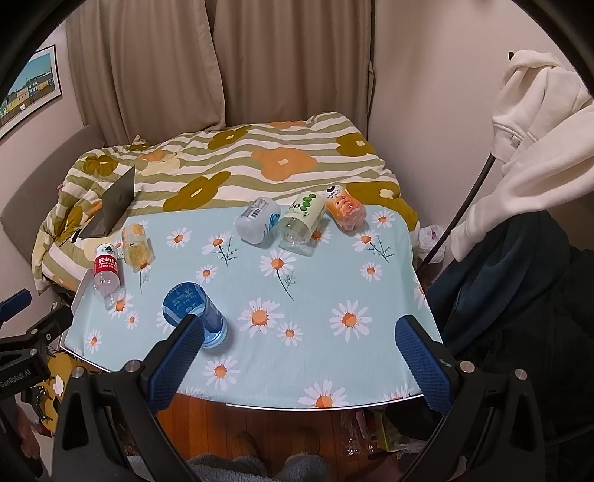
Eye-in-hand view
Q1. Is pixel (187, 379) more distant from the camera than 210 millimeters?
A1. yes

Q2. What is the true 3D distance from pixel (187, 379) to pixel (466, 147) (millimetres)?
A2. 947 millimeters

Q3. What's the spatial distance between pixel (399, 153) and pixel (143, 146) (millimetres)?
A3. 1795 millimeters

Q4. Tell me how far into the scene pixel (381, 153) sits, measured from the camera. Give it in millimetres.
A4. 1249 millimeters

Q5. Which object has the greater depth, pixel (233, 217) or pixel (130, 108)?
A5. pixel (130, 108)

Q6. Pixel (143, 146) farther than pixel (399, 153) by (millimetres)?
A6. 318 millimeters

